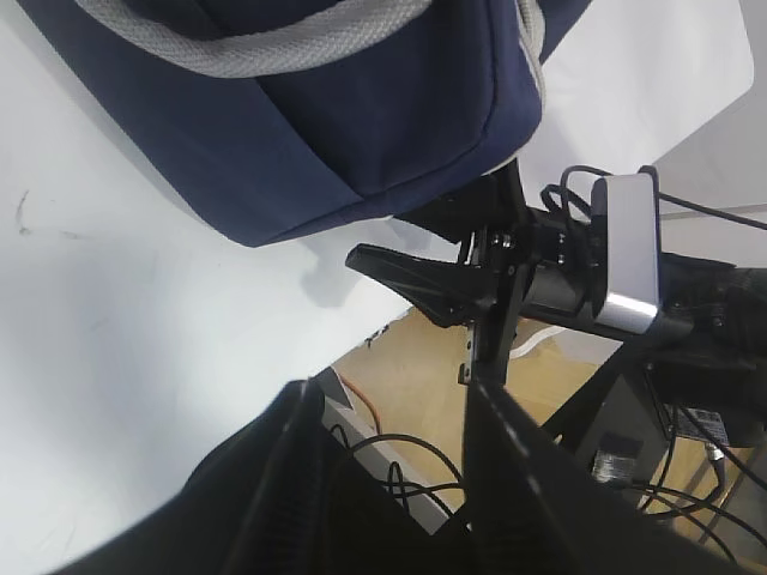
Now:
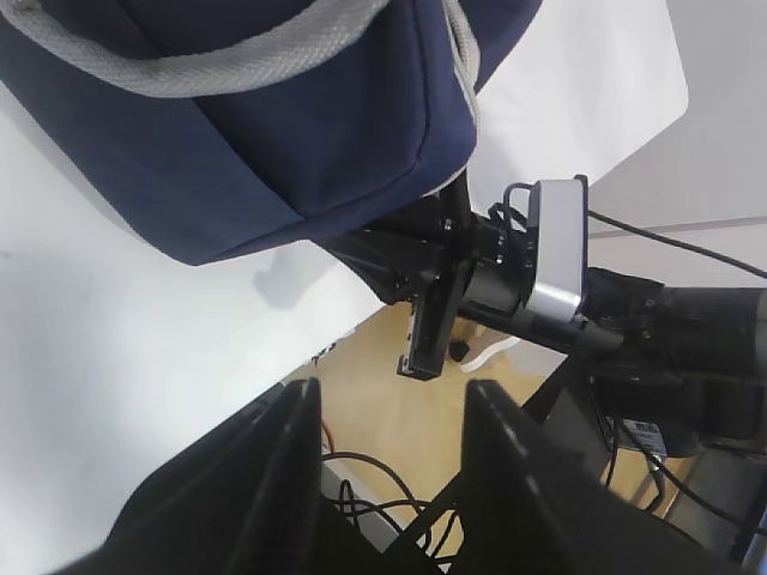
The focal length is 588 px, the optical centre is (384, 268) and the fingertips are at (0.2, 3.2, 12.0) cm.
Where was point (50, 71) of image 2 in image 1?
[118, 53]
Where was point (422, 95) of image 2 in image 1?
[490, 66]
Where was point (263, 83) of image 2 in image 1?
[326, 59]
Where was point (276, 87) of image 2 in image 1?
[340, 64]
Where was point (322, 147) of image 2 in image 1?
[384, 126]
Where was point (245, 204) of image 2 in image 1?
[304, 187]
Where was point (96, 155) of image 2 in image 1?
[160, 137]
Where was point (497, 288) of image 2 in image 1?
[560, 287]
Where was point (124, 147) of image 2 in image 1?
[187, 130]
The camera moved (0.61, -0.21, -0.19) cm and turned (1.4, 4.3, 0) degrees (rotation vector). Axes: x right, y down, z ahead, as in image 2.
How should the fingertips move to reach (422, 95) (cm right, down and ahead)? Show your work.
Same point in image 1: (490, 66)
Lens distortion: small
Corrected for the turn = (490, 66) rotated by (-1.4, -4.3, 0) degrees = (444, 84)
Disparity in x = 444 − 422 = 22 px
Pixels from centre = 444 − 384 = 60 px
Depth = (focal length × move right − pixels from centre × move ahead) ÷ disparity = (588 × 0.61 − 60 × (-0.19)) ÷ 22 = (358.68 − (-11.4)) ÷ 22 = 370.08 ÷ 22 = 16.8 cm
Right of the camera = (x − centre x) × depth ÷ focal length = (422 − 384) × 16.8 ÷ 588 = 1.1 cm
Down from the camera = (y − centre y) × depth ÷ focal length = (95 − 268) × 16.8 ÷ 588 = -4.9 cm
From the fingertips = (right, down, depth) − fingertips = (1.1, -4.9, 16.8) − (0.2, 3.2, 12.0) = (0.9, -8.1, 4.8) cm
Is that point where the fingertips would close? no
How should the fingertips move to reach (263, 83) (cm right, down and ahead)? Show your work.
Same point in image 1: (326, 59)
Lens distortion: small
Corrected for the turn = (326, 59) rotated by (-1.4, -4.3, 0) degrees = (282, 73)
Disparity in x = 282 − 263 = 19 px
Pixels from centre = 282 − 384 = -102 px
Depth = (focal length × move right − pixels from centre × move ahead) ÷ disparity = (588 × 0.61 − (-102) × (-0.19)) ÷ 19 = (358.68 − 19.38) ÷ 19 = 339.3 ÷ 19 = 17.9 cm
Right of the camera = (x − centre x) × depth ÷ focal length = (263 − 384) × 17.9 ÷ 588 = -3.7 cm
Down from the camera = (y − centre y) × depth ÷ focal length = (83 − 268) × 17.9 ÷ 588 = -5.6 cm
From the fingertips = (right, down, depth) − fingertips = (-3.7, -5.6, 17.9) − (0.2, 3.2, 12.0) = (-3.9, -8.8, 5.9) cm
Is that point where the fingertips would close? no
